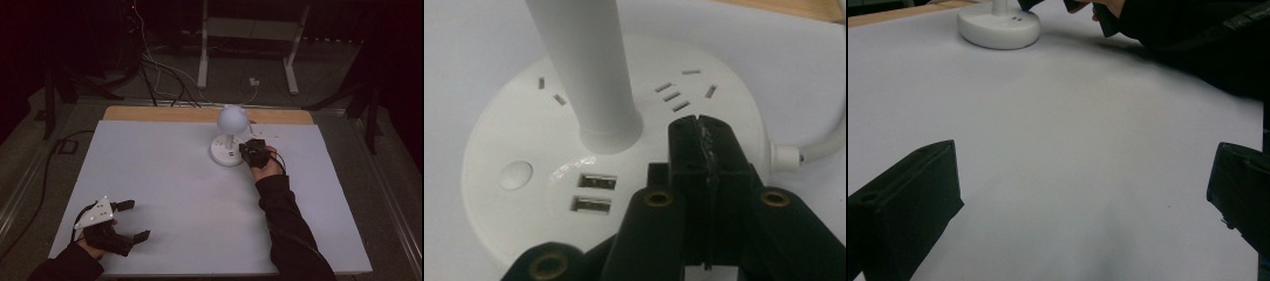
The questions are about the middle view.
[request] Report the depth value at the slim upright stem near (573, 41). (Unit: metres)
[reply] 0.087m
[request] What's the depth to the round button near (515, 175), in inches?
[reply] 4.8in
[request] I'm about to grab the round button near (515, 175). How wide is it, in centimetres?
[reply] 1.2cm
